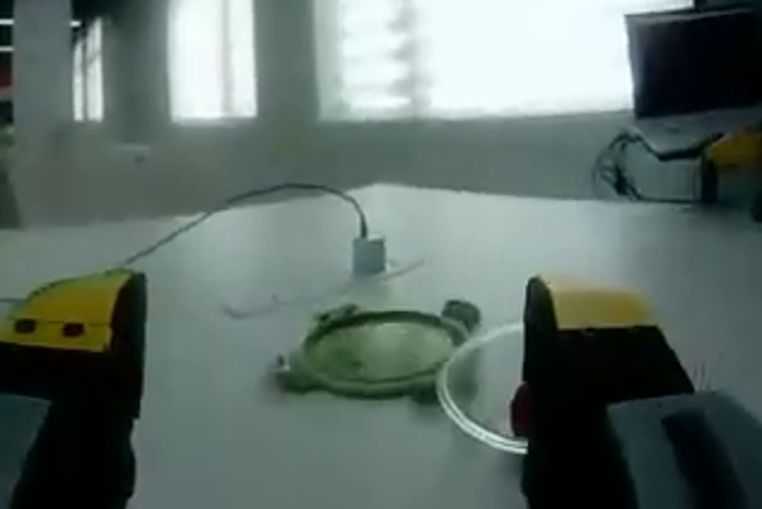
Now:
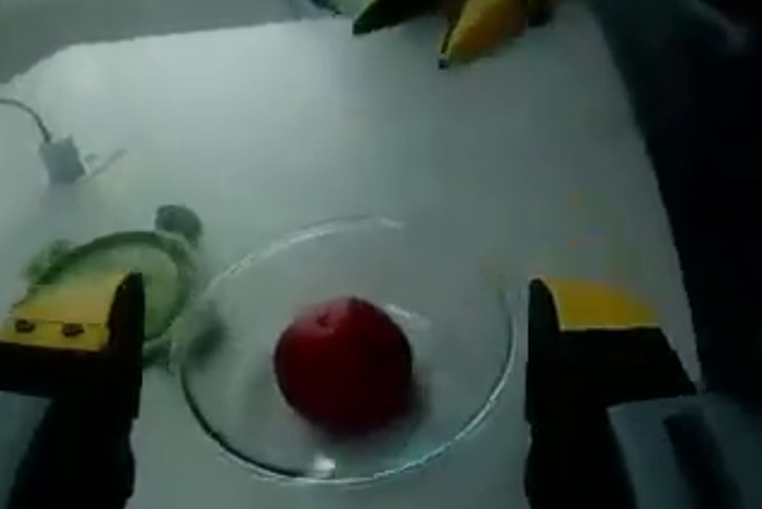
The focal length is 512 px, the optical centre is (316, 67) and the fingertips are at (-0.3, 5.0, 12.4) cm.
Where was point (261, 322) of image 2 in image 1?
[505, 380]
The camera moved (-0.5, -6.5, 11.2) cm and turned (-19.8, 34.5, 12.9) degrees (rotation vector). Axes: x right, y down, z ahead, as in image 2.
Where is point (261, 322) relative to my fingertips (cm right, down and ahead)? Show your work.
Same point in image 1: (505, 380)
Lens distortion: too large to triangulate
Estimated depth ≈ 30.2 cm
Right of the camera ≈ -3.6 cm
Down from the camera ≈ 16.5 cm
From the fingertips = (right, down, depth) - fingertips = (-3.6, 16.5, 30.2) - (-0.3, 5.0, 12.4) = (-3.3, 11.5, 17.8) cm
Between the fingers? no
